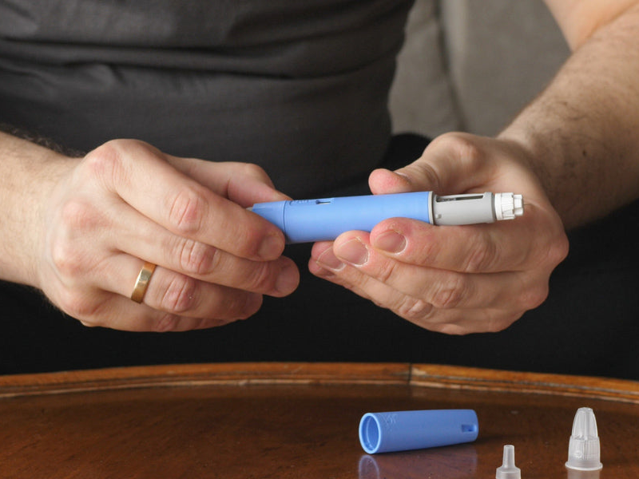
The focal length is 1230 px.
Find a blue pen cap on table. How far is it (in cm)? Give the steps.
Position in the image: (417, 429)
Opposite edges: (360, 434), (479, 425)
Size in the image = sqrt((479 - 360)^2 + (434 - 425)^2) = 119 px
Actual size: about 5.6 cm
Distance = focal length * actual size / size in the image = 1230 * 5.6 / 119 = 57.9 cm
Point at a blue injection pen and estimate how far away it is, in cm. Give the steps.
Position in the image: (382, 209)
Opposite edges: (250, 209), (522, 203)
Size in the image = sqrt((522 - 250)^2 + (209 - 203)^2) = 272 px
Actual size: about 13.3 cm
Distance = focal length * actual size / size in the image = 1230 * 13.3 / 272 = 60.1 cm
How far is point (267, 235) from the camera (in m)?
0.60
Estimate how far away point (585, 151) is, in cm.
78.0
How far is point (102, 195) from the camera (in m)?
0.61
